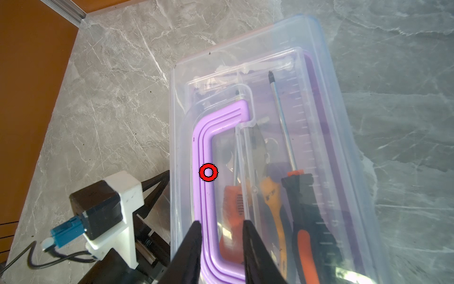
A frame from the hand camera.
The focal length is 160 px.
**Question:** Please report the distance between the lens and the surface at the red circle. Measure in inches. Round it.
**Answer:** That's 5 inches.

